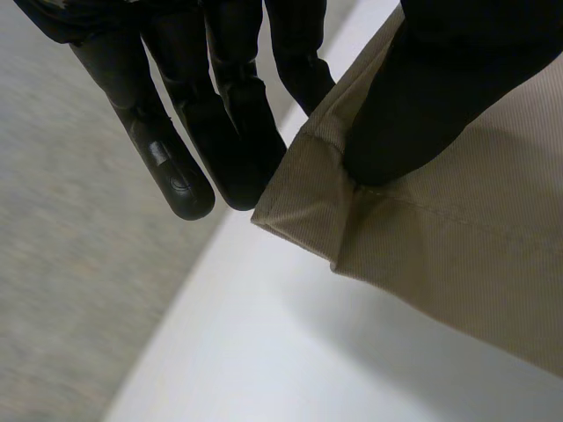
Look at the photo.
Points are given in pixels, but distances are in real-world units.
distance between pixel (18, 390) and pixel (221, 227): 14.3 inches
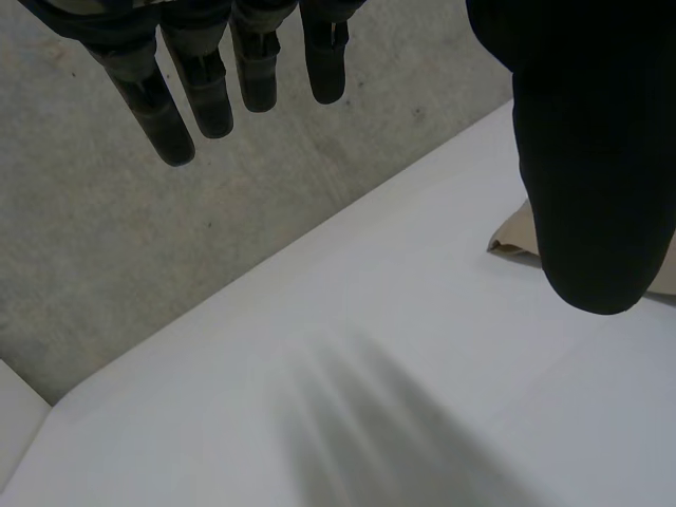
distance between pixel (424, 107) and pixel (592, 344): 23.8 inches
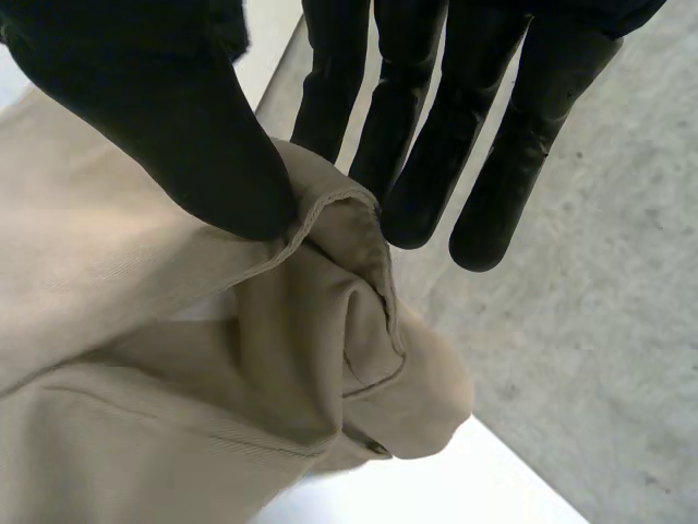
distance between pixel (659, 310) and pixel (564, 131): 11.3 inches
